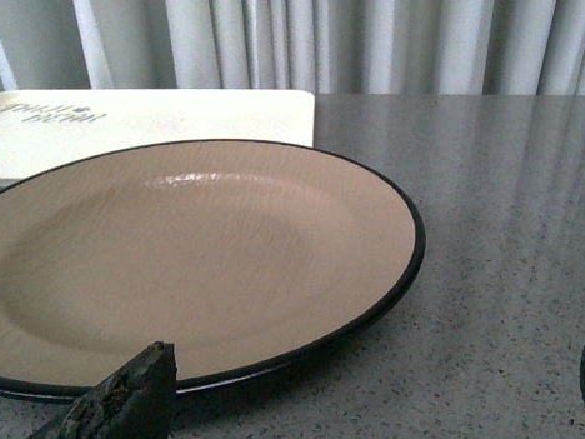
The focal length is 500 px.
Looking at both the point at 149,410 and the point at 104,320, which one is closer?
the point at 149,410

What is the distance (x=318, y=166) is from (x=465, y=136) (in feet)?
0.853

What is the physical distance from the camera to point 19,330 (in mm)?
193

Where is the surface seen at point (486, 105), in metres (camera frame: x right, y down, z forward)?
(0.240, -0.141, 0.606)

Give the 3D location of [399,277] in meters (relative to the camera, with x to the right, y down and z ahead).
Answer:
(0.042, 0.023, 0.192)

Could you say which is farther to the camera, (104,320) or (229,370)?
(104,320)

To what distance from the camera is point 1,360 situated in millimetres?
168

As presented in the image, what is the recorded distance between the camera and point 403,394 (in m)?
0.201

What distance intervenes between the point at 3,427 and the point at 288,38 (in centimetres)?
54.4

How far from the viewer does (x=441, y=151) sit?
46.5cm

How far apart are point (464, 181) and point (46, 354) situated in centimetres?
32.7

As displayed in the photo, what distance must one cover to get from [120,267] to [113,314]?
35 mm

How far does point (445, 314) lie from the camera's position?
0.247 meters

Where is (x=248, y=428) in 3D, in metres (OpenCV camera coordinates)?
(-0.017, 0.081, 0.190)

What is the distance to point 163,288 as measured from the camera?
0.834ft

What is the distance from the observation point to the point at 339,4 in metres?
0.614

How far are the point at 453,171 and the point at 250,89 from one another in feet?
1.082

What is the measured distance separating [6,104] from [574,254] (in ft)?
2.083

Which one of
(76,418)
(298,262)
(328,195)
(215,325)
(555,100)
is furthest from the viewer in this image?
(555,100)

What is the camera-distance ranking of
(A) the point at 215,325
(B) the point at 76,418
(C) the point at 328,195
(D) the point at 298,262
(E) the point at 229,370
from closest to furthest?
(B) the point at 76,418, (E) the point at 229,370, (A) the point at 215,325, (D) the point at 298,262, (C) the point at 328,195

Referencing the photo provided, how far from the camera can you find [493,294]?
0.858 ft

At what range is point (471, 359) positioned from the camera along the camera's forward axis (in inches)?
8.57

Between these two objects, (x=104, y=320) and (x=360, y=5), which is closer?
(x=104, y=320)
